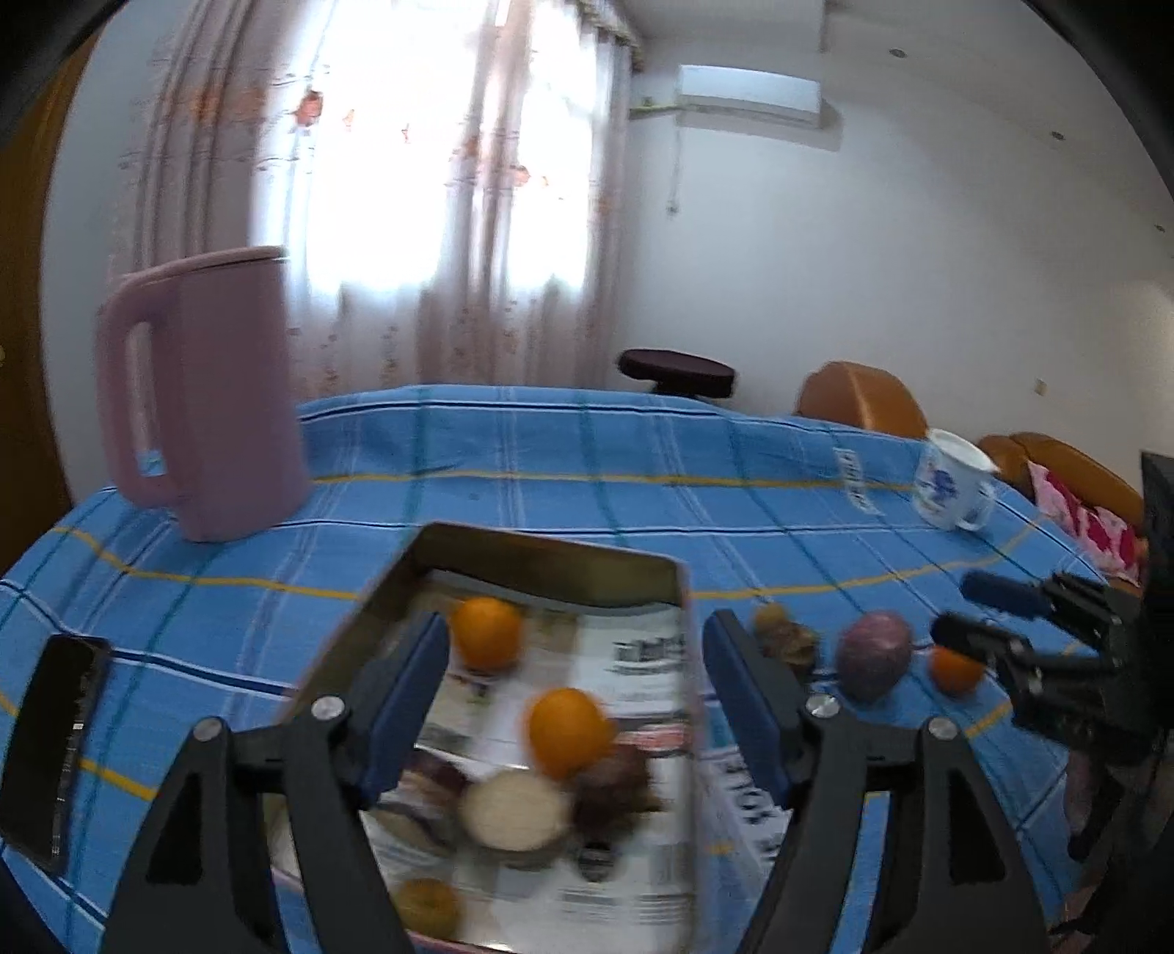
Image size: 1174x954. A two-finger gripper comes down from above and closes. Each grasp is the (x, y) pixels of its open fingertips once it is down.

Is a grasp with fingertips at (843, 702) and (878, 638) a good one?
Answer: Yes

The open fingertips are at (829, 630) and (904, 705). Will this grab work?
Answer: Yes

